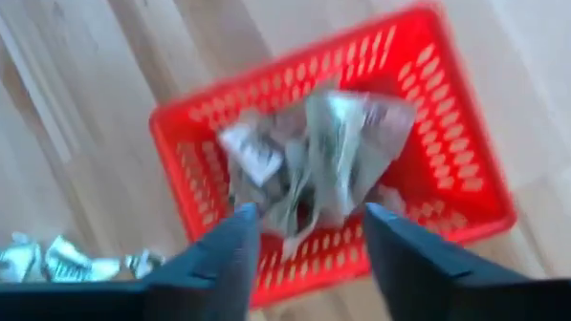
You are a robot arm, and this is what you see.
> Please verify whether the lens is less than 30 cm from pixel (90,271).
yes
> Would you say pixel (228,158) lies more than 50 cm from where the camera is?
no
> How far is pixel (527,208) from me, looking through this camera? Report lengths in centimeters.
18.8 cm
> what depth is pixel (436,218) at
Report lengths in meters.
0.163 m
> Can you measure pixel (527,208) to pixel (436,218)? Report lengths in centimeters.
7.3 cm
